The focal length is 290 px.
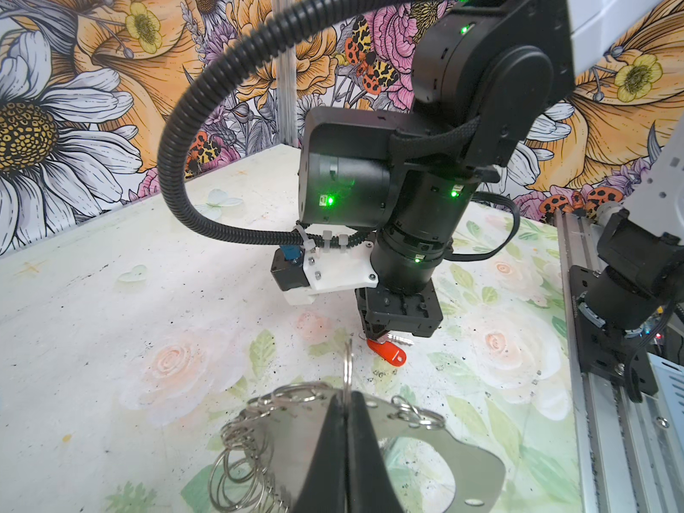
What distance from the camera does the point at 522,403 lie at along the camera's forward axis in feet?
0.976

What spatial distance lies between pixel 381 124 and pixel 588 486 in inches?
12.95

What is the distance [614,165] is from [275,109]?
802 mm

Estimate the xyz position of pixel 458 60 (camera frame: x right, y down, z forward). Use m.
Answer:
(0.060, -0.094, 0.144)

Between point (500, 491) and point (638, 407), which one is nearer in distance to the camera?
point (500, 491)

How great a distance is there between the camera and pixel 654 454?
26.9 centimetres

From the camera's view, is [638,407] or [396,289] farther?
[638,407]

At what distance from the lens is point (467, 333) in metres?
0.358

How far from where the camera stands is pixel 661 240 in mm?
280

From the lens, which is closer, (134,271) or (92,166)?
(134,271)

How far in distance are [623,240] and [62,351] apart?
610 mm

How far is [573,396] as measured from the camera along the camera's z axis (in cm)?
30.7

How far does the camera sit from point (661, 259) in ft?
0.929

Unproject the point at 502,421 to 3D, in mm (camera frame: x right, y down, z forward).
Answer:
(157, 150, 283)

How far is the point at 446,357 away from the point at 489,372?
47mm

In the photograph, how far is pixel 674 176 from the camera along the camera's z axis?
254 mm

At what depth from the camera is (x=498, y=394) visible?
0.303 m

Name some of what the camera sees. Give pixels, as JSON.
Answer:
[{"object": "keyring", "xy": [478, 466]}]
